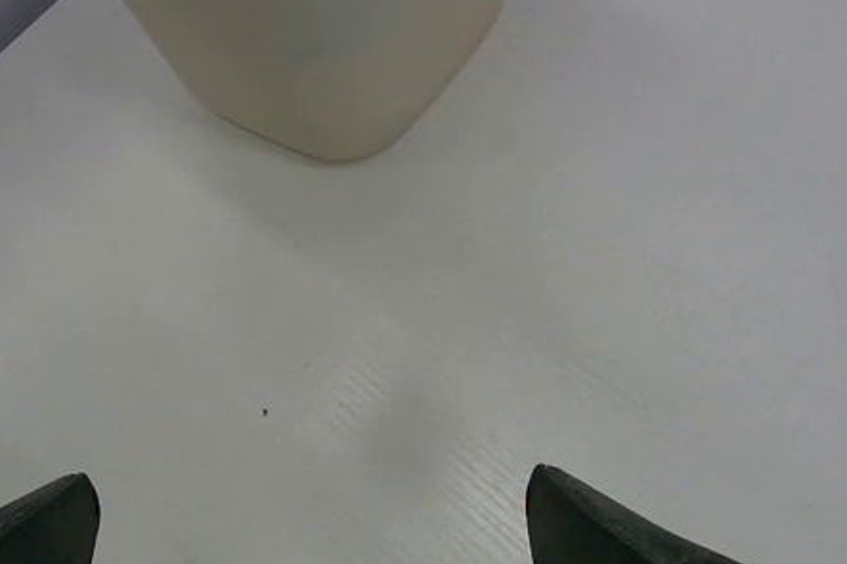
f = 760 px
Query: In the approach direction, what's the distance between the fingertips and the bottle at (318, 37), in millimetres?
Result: Roughly 278 mm.
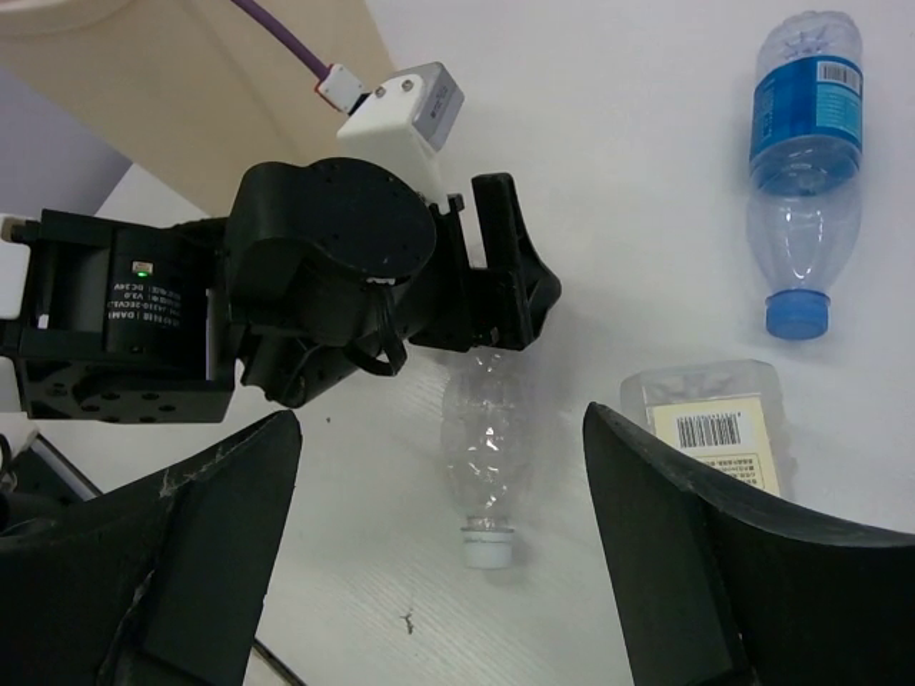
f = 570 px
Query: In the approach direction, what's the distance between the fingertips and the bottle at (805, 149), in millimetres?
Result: Roughly 226 mm.
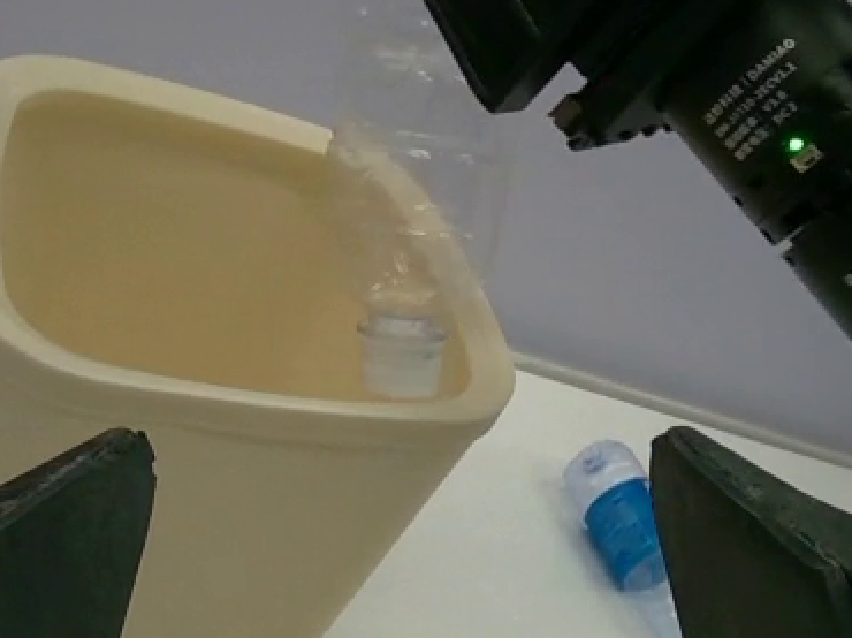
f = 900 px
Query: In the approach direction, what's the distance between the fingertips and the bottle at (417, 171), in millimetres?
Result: Roughly 194 mm.
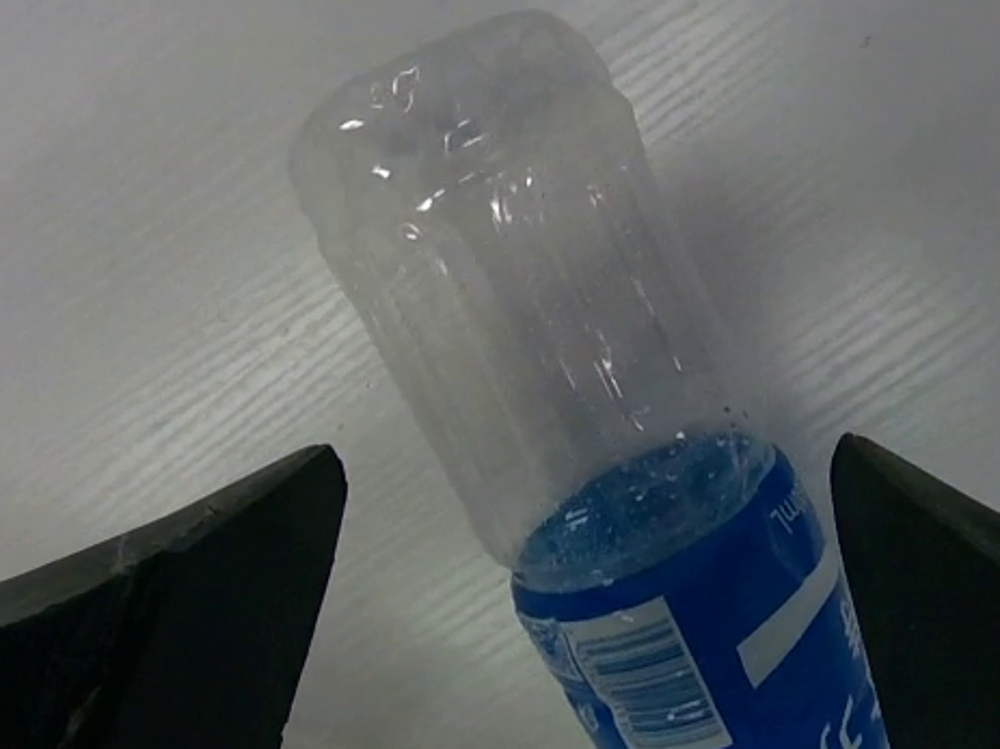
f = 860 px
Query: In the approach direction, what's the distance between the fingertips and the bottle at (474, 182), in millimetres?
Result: Roughly 71 mm.
